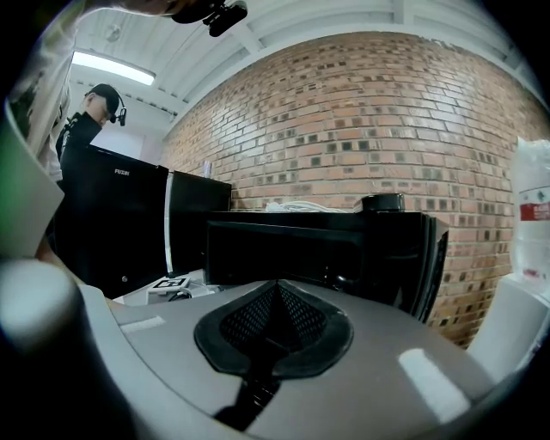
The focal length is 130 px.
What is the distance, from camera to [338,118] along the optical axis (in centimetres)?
48.4

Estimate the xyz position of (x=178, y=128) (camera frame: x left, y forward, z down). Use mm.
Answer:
(1492, 1482, -1366)

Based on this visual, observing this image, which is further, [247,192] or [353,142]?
[247,192]

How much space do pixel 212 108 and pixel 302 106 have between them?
101.7 cm

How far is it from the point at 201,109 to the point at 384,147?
1.800 m

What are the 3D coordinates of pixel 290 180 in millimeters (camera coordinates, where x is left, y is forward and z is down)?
(-70, 604, -178)

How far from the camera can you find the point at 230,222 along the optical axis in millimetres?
240

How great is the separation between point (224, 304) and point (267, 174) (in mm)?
663

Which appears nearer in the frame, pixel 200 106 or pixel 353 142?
pixel 353 142

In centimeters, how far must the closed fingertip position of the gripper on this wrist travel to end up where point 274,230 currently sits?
8.4

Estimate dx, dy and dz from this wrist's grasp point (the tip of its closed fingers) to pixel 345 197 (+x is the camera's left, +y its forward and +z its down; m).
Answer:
(-0.292, 0.379, -0.135)

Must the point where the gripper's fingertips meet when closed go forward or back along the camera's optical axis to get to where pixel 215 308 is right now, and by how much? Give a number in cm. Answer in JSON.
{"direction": "back", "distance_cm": 4.7}

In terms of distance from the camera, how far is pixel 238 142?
30.85 inches

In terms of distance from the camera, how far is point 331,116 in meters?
0.498

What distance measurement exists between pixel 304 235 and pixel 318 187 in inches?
17.15

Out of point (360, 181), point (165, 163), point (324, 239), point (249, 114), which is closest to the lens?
point (324, 239)

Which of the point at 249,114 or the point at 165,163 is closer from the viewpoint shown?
the point at 249,114

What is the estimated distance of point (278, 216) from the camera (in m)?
0.182

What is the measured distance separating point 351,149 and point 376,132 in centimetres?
14.3

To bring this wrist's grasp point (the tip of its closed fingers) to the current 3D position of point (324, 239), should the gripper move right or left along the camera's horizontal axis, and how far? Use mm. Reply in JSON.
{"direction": "right", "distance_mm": 66}

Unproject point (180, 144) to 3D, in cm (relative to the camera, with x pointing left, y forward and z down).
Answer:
(125.4, 134.8, -95.4)

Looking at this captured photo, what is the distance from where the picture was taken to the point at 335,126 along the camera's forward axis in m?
0.492

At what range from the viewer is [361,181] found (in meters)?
0.455

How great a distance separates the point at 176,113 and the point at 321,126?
2.841 metres

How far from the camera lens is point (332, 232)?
0.143m

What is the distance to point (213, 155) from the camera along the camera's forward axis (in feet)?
3.019

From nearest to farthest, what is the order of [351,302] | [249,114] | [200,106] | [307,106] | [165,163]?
[351,302] < [307,106] < [249,114] < [200,106] < [165,163]
